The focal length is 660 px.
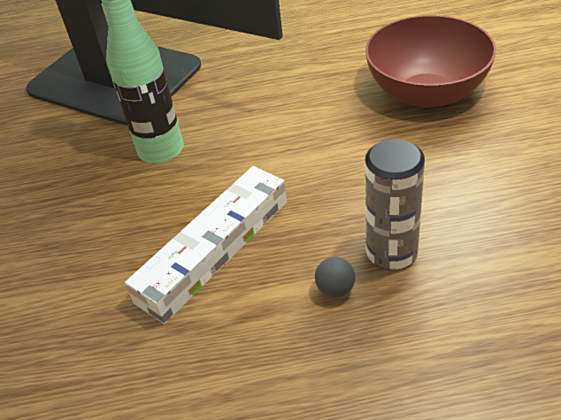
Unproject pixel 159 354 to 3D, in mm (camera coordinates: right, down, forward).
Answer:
(-115, 137, 624)

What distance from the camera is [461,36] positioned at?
2.858ft

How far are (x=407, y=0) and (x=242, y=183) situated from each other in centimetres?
49.8

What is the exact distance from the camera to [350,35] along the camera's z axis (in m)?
0.982

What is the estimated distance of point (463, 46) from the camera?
2.862 feet

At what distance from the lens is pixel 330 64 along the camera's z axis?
0.935 m

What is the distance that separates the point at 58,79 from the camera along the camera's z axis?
0.960 metres

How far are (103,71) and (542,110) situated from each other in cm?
58.5

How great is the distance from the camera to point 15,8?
1.154 metres

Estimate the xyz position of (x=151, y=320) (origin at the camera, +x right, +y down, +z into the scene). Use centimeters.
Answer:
(-12.8, 11.0, 65.2)

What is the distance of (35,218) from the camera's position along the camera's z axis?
77.2 cm

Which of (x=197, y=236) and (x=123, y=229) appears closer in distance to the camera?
(x=197, y=236)

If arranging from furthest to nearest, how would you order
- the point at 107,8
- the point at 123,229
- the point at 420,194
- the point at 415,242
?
the point at 123,229 → the point at 107,8 → the point at 415,242 → the point at 420,194

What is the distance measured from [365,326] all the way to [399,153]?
0.548 ft

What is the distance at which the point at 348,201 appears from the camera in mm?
741

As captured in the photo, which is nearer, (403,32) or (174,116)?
(174,116)

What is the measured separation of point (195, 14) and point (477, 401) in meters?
0.536

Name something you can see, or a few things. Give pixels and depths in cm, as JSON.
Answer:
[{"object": "bowl", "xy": [430, 59], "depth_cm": 89.5}, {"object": "ball", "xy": [334, 277], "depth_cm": 62.2}, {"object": "monitor", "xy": [179, 65], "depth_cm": 95.3}, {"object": "can", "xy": [393, 202], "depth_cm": 59.2}]
